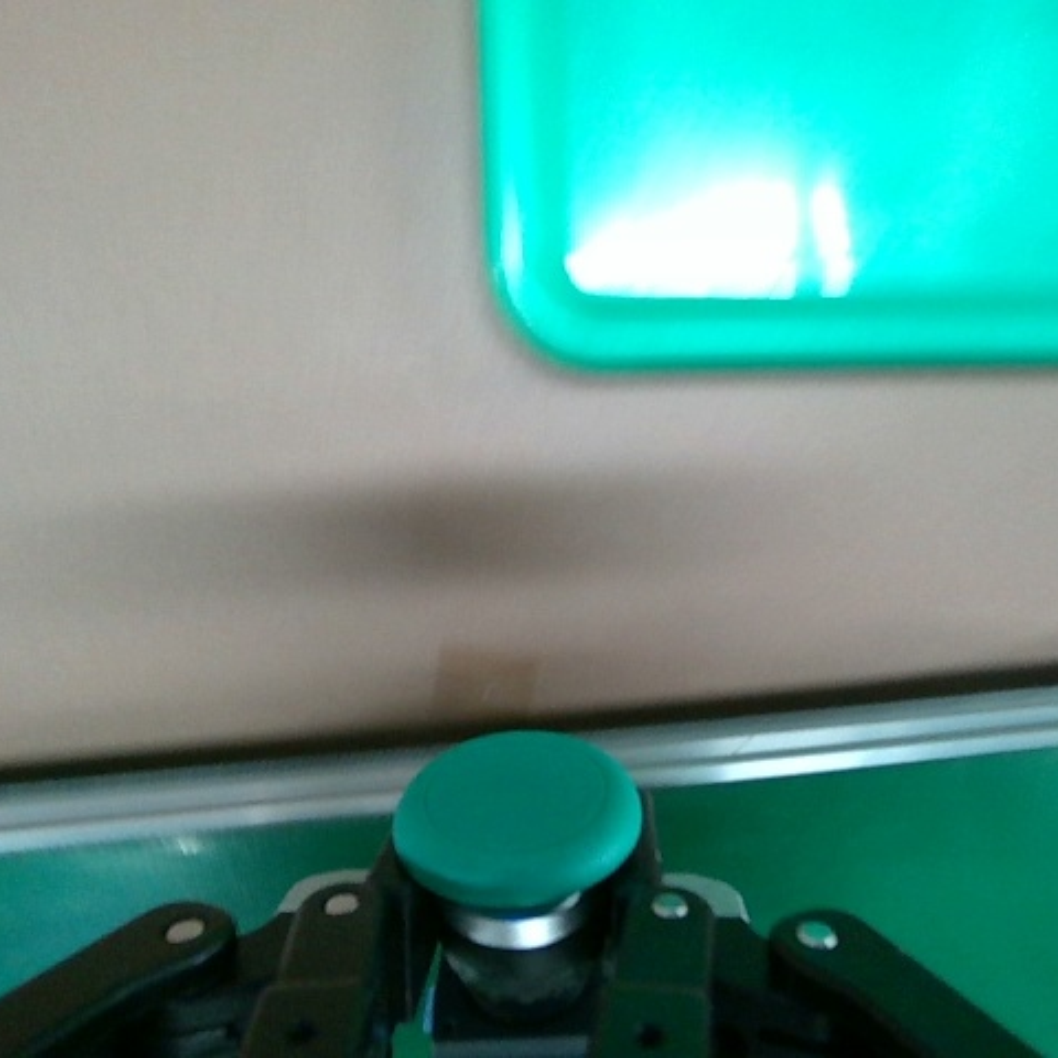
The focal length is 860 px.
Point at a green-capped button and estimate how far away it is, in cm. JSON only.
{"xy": [519, 821], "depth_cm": 12.4}
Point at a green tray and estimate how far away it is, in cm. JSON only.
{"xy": [768, 181], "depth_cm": 22.9}
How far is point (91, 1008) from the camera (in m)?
0.096
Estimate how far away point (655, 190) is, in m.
0.228
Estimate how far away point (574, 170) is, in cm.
22.4
